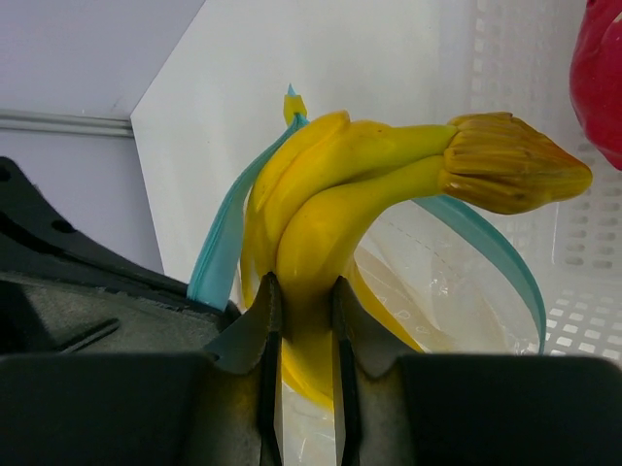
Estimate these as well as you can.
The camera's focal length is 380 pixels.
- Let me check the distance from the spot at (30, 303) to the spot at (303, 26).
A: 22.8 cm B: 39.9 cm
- B
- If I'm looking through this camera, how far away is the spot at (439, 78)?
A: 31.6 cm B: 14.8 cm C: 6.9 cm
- A
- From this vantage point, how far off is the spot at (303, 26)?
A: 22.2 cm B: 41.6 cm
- B
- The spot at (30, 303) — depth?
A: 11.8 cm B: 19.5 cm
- A
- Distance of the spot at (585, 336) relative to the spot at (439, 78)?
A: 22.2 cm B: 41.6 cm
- A
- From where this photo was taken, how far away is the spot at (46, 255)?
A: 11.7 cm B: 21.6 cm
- A
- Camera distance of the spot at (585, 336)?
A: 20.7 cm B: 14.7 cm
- A
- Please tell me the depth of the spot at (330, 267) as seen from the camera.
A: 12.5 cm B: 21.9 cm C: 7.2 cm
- A
